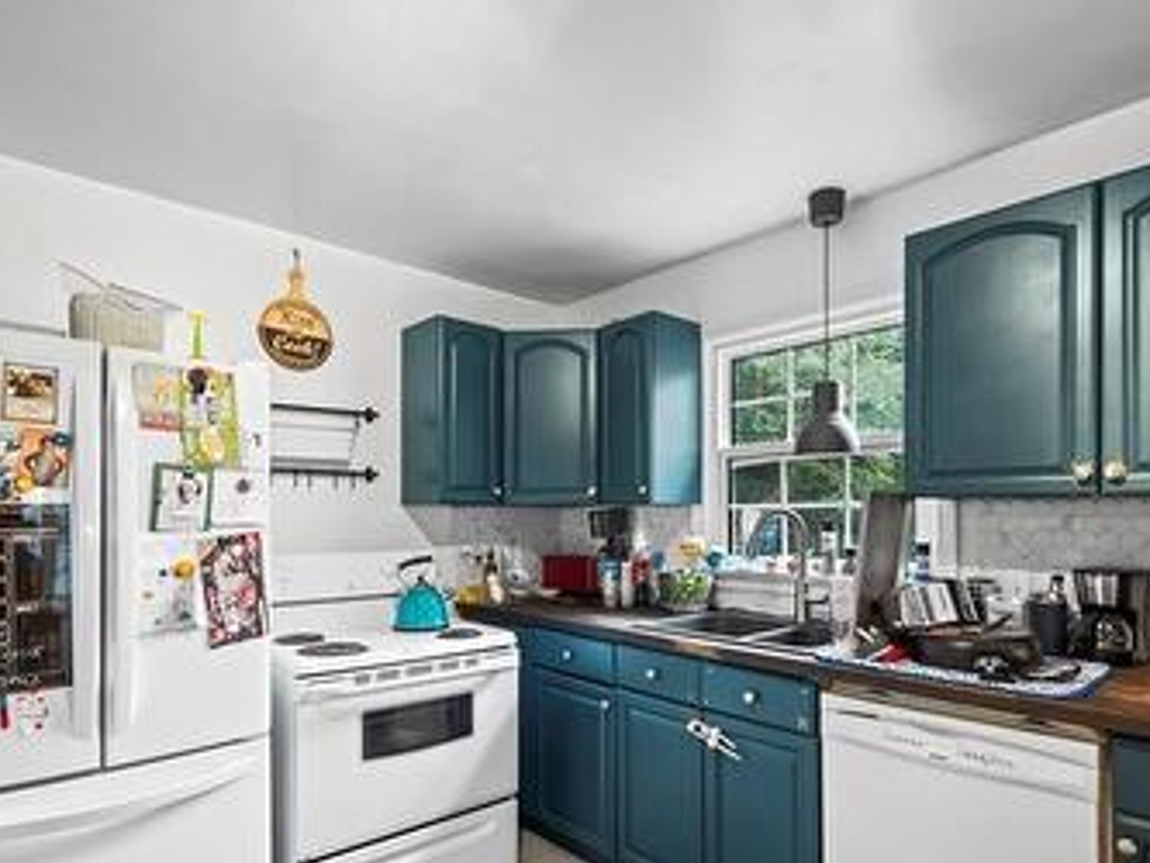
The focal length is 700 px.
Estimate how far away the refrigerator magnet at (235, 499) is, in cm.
181.2
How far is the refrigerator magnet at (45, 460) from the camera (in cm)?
153.1
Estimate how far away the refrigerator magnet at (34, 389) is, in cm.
151.7
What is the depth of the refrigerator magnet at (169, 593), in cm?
168.6
